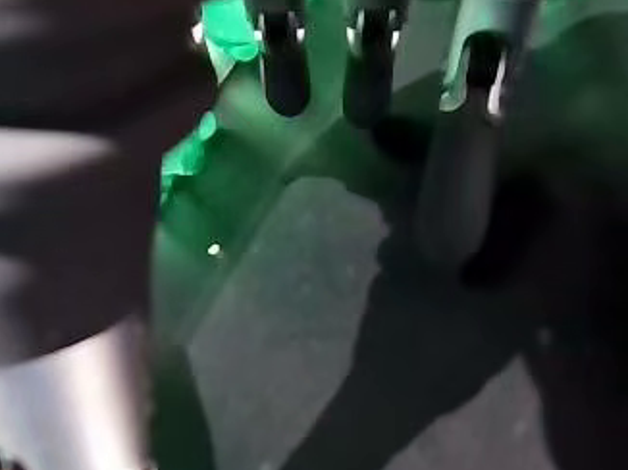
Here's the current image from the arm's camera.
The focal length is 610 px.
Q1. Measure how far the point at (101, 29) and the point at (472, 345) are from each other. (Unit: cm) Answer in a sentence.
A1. The straight-line distance between the point at (101, 29) and the point at (472, 345) is 9.8 centimeters.

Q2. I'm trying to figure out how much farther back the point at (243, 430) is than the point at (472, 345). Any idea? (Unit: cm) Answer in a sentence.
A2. Seen from the camera, the point at (243, 430) lies further off than the point at (472, 345) by about 2.3 centimeters.

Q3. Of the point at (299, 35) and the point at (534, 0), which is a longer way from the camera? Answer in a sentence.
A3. Between the point at (534, 0) and the point at (299, 35), the one that lies farther from the camera is the point at (299, 35).

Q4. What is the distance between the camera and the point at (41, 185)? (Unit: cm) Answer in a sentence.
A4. The camera is separated from the point at (41, 185) by 5.1 centimeters.

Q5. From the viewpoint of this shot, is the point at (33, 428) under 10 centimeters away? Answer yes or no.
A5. yes

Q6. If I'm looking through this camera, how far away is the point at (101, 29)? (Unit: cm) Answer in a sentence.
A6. The camera is separated from the point at (101, 29) by 4.8 centimeters.

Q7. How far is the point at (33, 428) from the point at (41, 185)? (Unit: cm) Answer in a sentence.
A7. The vector from the point at (33, 428) to the point at (41, 185) has a length of 3.1 centimeters.

